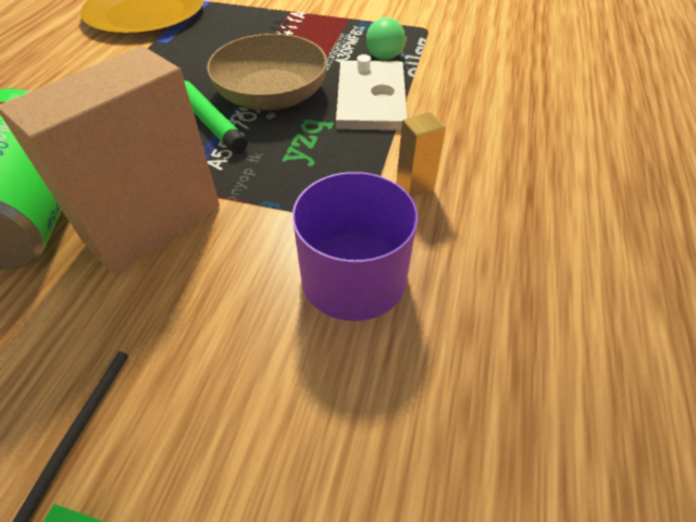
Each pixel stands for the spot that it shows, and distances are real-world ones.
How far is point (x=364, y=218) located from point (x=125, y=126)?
Roughly 15.6 cm.
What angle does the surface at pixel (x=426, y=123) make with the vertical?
Roughly 90°.
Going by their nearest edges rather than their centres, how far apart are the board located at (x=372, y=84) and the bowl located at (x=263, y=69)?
Roughly 1.7 cm.
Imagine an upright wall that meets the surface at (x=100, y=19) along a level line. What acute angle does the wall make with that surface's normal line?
Roughly 21°.
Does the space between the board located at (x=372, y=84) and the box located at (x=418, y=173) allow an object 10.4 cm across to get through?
No.
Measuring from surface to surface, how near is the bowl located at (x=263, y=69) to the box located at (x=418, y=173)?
Roughly 11.5 cm.
